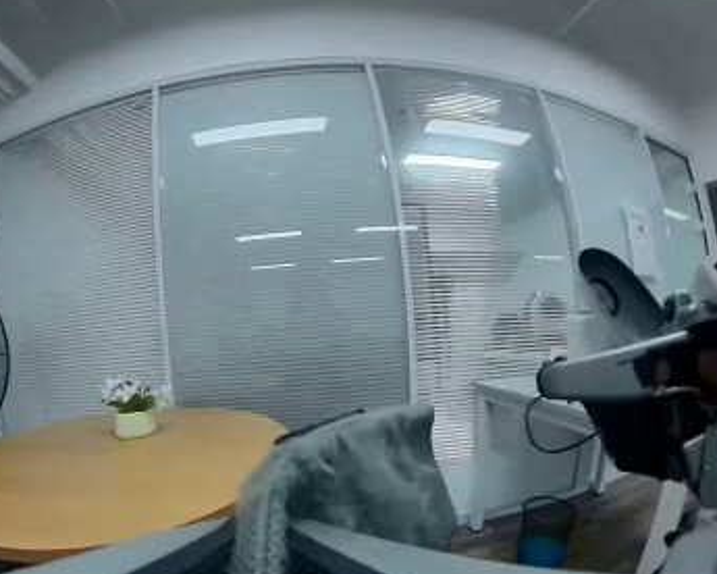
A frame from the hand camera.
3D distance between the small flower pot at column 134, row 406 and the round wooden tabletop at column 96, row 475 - 30 cm
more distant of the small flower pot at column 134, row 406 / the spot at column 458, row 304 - the spot at column 458, row 304
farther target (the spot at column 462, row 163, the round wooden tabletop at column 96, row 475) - the spot at column 462, row 163
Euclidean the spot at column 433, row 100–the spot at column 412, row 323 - 119 cm
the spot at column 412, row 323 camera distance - 145 cm
